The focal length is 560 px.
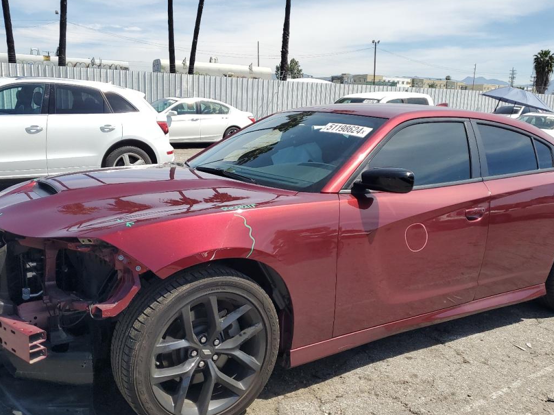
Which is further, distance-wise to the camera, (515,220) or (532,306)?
(532,306)

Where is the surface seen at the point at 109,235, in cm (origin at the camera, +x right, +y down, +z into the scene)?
(-71, 12, 239)

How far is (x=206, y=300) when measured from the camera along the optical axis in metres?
2.57

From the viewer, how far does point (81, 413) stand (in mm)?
2536

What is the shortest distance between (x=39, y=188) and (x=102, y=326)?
0.95m

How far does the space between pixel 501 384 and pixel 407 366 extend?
56 cm

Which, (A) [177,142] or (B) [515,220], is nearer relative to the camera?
(B) [515,220]

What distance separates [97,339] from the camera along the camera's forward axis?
2.65 metres

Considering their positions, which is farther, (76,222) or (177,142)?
(177,142)

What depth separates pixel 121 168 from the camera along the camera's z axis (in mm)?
3828

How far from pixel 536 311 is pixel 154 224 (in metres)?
3.46

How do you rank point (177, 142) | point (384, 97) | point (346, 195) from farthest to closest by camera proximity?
point (177, 142), point (384, 97), point (346, 195)

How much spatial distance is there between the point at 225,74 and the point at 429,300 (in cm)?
3681

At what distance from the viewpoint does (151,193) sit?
2.93 m

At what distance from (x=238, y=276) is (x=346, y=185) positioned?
85cm

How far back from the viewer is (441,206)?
3341 millimetres

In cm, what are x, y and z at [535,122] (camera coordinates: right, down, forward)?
(775, -254, 1648)

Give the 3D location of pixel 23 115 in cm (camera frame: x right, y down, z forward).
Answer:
(-351, -128, 785)

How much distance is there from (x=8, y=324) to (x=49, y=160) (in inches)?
239

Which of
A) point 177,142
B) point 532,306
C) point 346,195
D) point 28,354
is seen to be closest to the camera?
point 28,354

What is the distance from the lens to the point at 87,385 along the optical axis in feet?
8.61

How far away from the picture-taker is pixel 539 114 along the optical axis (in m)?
17.2

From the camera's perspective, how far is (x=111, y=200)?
2793mm
